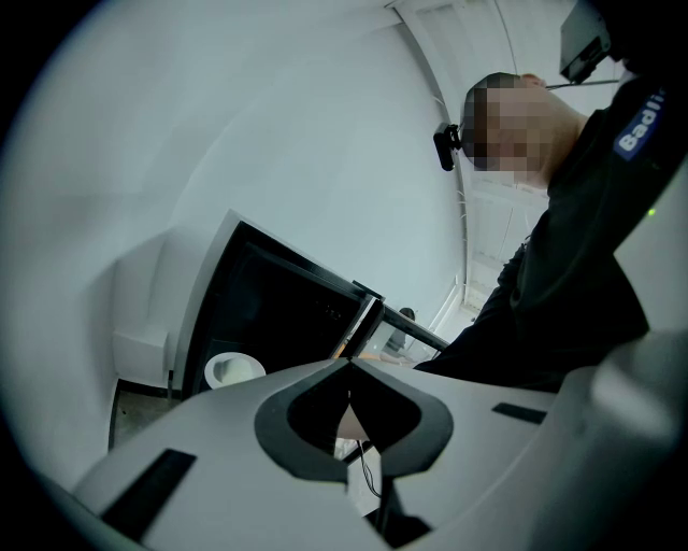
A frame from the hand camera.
1. Point to the plate, then give the depth in cm. Write "None" for anything that's not in the picture.
<231, 369>, 31.1 cm
